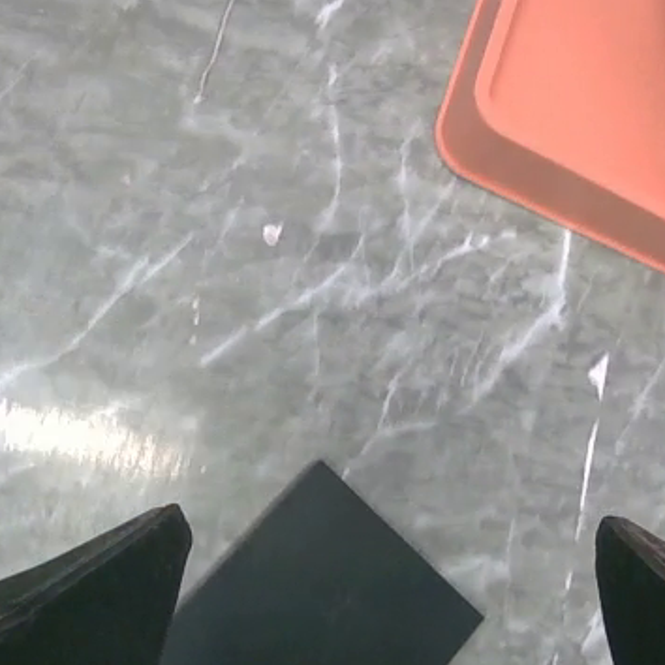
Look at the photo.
Input: I need the approach-axis distance from the fingertips to the pink tray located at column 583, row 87.
(a) 176 mm
(b) 302 mm
Output: b
Input: how far left-right is the pink tray relative to the hand
(a) right 88 mm
(b) left 88 mm
Output: a
